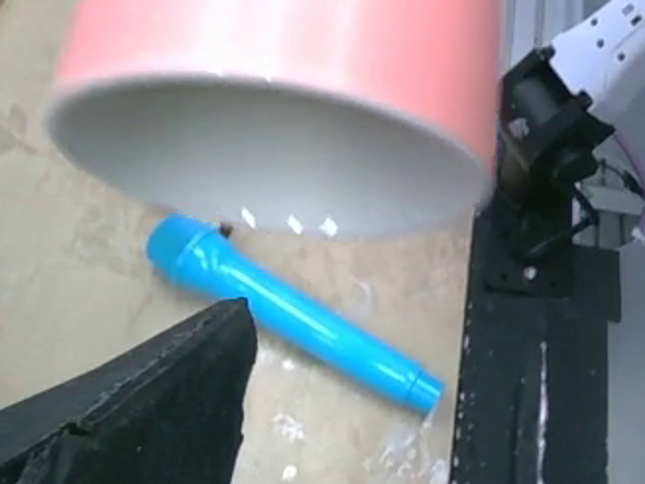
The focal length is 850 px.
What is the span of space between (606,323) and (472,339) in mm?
109

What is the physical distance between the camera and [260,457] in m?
0.605

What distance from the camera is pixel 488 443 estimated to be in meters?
0.604

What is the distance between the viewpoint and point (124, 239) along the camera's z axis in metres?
0.684

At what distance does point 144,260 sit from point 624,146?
412 millimetres

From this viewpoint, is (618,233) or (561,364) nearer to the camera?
(561,364)

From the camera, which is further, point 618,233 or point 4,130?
point 4,130

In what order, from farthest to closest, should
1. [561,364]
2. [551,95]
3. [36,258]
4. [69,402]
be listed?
[36,258] > [561,364] > [551,95] > [69,402]

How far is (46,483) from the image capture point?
91 millimetres

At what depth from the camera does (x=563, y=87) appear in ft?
1.900

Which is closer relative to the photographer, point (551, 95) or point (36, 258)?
point (551, 95)

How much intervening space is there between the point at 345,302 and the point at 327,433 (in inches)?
3.96

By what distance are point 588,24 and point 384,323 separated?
0.269 meters

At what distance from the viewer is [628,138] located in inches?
28.92

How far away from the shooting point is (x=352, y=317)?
0.654 metres

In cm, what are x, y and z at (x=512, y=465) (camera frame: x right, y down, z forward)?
(13.4, 15.8, 59.6)

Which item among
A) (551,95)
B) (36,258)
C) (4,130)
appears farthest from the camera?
(4,130)

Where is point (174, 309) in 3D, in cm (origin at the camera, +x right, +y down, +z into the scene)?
(-10.2, 4.7, 65.6)

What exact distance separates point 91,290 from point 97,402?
57.5 centimetres

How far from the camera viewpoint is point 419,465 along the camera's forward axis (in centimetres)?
60.1

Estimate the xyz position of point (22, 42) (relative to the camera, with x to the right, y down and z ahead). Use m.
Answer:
(-0.244, -0.169, 0.773)

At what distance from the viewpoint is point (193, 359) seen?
0.126m

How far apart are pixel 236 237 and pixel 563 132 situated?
26.5 centimetres
